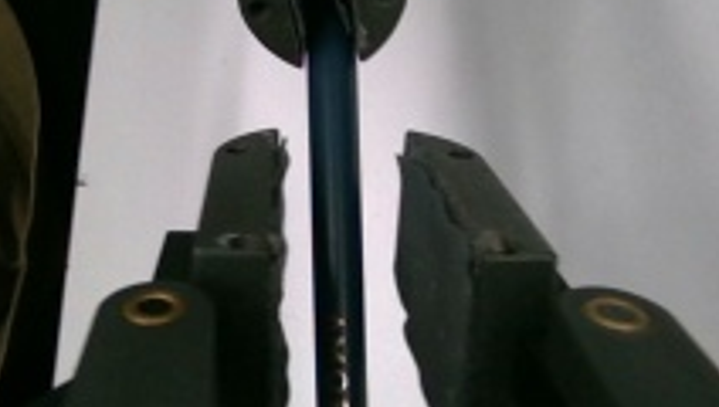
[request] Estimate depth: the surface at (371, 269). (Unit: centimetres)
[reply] 20.3 centimetres
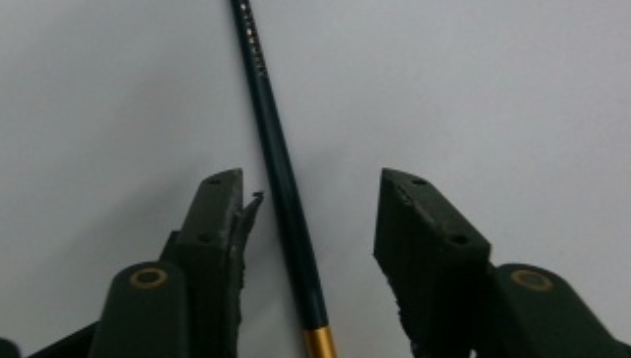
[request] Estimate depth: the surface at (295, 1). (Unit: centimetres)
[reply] 13.4 centimetres
